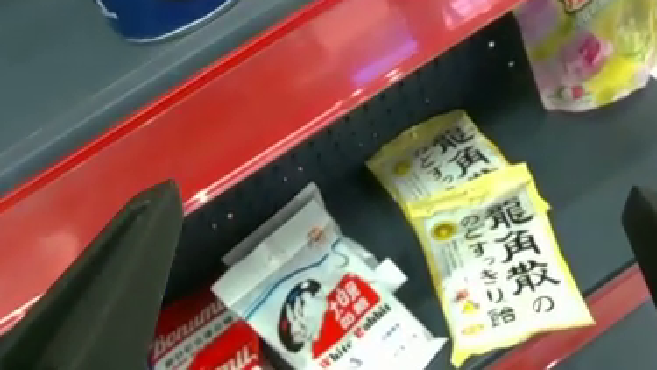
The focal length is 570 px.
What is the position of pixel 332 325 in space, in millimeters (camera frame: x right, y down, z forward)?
(4, 138, 556)

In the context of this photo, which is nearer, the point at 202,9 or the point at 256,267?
the point at 202,9

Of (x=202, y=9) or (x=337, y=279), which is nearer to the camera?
(x=202, y=9)

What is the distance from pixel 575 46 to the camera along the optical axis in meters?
0.610

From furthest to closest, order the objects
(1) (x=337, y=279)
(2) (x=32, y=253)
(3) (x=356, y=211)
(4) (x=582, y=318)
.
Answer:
(3) (x=356, y=211), (1) (x=337, y=279), (4) (x=582, y=318), (2) (x=32, y=253)

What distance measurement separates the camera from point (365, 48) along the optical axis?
8.71 inches

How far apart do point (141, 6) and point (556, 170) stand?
20.19 inches

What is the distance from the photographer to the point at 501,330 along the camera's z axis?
1.680 feet

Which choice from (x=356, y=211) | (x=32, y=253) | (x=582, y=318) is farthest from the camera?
(x=356, y=211)

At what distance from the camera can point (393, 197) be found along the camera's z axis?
2.158 feet

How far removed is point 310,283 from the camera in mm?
582

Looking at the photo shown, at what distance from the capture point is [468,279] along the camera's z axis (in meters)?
0.552

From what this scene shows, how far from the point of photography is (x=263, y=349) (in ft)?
1.930

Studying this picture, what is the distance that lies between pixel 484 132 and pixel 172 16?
1.705 feet

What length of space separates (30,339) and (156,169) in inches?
5.23

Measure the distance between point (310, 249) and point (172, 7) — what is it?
16.04 inches

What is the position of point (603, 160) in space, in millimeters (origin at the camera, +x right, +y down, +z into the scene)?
(297, -25, 611)

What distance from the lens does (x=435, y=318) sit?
557mm

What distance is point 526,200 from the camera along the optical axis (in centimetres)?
58.5

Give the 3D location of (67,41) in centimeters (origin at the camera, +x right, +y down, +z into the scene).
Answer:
(-11.0, -6.0, 25.8)

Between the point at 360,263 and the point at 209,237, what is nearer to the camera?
the point at 360,263

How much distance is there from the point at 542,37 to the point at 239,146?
0.494 meters

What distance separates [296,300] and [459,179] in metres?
0.220
